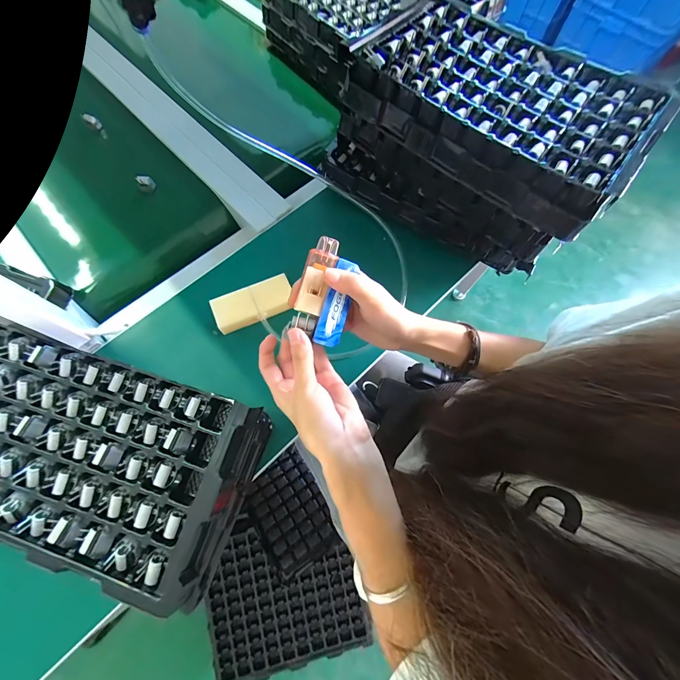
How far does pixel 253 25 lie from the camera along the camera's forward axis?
2.481ft

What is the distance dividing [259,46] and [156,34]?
0.470 metres

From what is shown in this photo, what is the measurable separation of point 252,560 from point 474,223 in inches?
37.42

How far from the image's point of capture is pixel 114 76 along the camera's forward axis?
652mm

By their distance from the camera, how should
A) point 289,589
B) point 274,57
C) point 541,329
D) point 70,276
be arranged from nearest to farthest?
1. point 70,276
2. point 274,57
3. point 289,589
4. point 541,329

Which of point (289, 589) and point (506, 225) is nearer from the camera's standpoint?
point (506, 225)

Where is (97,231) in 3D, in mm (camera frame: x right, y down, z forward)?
(-425, -191, 528)

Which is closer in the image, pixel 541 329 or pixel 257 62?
pixel 257 62

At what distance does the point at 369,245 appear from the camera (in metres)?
0.549

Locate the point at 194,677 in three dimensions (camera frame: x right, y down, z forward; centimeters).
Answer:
(-41.9, 97.2, 87.9)

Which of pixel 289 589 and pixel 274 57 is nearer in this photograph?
pixel 274 57

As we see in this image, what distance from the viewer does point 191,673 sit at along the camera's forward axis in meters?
0.880

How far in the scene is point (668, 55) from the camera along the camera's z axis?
1.512 metres

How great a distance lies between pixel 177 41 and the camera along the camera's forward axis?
3.109 ft

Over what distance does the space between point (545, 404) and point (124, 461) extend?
0.435m

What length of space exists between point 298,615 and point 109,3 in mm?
2443

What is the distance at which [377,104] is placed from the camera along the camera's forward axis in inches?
15.70

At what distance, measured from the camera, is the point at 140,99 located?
2.088 feet

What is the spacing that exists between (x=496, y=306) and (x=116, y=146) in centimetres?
137.5

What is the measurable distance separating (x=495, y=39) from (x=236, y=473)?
631 mm

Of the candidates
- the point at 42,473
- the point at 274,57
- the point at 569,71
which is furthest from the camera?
the point at 274,57

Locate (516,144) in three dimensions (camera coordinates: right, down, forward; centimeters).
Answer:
(19.3, -21.4, 34.1)

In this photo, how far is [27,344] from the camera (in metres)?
0.360
